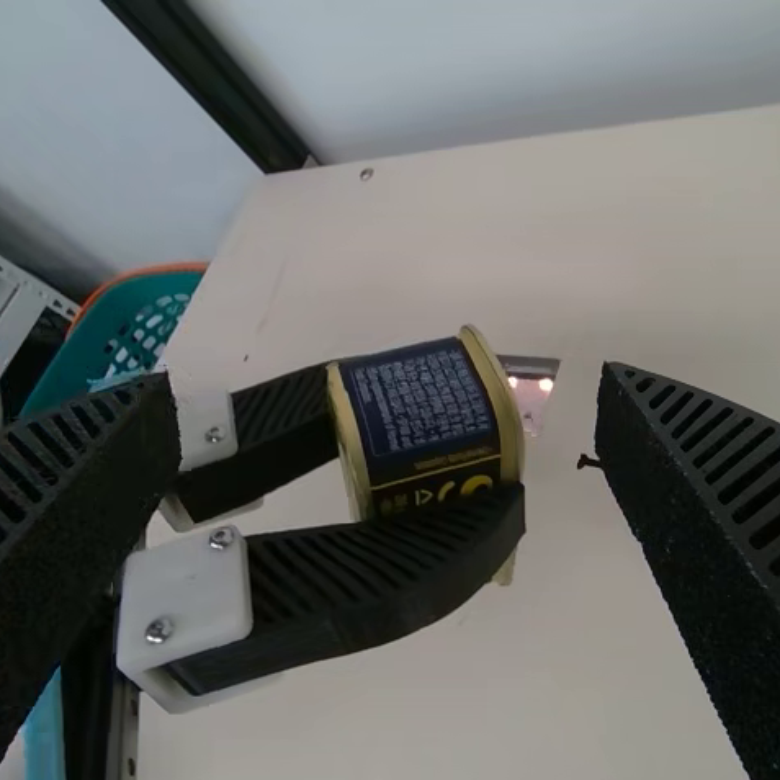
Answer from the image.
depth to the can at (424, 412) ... 179 mm
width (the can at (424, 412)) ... 50 mm
